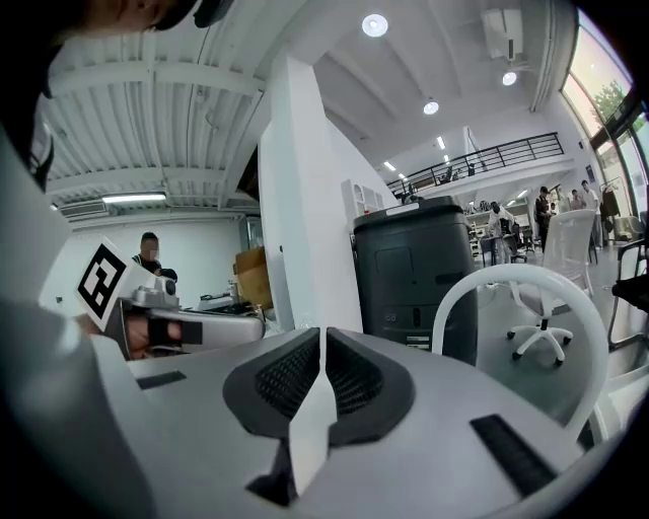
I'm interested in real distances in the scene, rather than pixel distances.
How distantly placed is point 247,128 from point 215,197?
7.296 ft

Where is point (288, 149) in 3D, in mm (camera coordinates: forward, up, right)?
(578, 459, -157)

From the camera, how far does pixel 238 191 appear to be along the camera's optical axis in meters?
2.59

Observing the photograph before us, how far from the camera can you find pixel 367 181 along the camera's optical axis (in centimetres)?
257.8

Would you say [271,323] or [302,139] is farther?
[271,323]

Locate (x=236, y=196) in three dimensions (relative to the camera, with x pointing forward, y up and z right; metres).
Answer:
(2.759, 1.209, -1.784)

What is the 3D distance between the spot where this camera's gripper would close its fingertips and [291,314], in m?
1.47

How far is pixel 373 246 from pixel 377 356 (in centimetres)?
63.8

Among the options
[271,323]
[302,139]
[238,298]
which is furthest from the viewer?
[238,298]

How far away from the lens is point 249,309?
1426 mm

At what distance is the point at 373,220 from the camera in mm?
611

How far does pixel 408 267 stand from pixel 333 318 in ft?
1.21

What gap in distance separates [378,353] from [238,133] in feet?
7.08

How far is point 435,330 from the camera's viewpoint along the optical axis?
0.17m

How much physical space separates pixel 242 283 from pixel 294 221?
1215 millimetres

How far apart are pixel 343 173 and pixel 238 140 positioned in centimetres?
147.4

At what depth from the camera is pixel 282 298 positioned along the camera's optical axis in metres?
1.43

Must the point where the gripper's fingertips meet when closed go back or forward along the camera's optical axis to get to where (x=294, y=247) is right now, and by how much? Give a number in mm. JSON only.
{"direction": "forward", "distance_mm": 489}

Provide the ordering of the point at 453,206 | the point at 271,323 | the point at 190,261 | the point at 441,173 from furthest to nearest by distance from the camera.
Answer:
the point at 441,173
the point at 190,261
the point at 271,323
the point at 453,206

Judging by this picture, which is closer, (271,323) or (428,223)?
(428,223)

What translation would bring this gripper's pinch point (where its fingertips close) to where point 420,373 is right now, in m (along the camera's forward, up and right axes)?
(-0.058, 0.004, 0.047)

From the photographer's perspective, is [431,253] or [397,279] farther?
[397,279]

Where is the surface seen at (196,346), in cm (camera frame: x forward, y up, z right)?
(9.4, -7.5, -10.6)

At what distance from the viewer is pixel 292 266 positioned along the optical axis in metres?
0.62

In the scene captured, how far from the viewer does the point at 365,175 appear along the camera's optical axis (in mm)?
2604

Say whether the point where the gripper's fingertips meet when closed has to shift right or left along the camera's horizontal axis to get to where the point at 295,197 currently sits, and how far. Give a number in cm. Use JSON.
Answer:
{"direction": "left", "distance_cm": 10.5}

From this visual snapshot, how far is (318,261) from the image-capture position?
0.55 m
